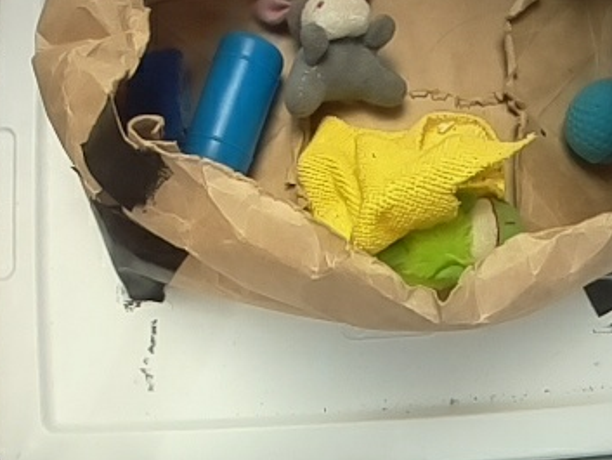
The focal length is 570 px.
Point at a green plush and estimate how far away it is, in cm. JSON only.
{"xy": [432, 257], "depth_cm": 25.1}
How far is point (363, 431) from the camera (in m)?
0.281
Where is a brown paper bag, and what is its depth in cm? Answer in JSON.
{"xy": [498, 40], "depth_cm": 29.1}
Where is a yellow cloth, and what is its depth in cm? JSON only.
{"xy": [375, 186], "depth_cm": 23.3}
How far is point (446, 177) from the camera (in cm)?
22.4
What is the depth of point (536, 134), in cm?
28.4
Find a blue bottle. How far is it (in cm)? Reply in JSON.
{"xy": [243, 82], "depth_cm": 26.5}
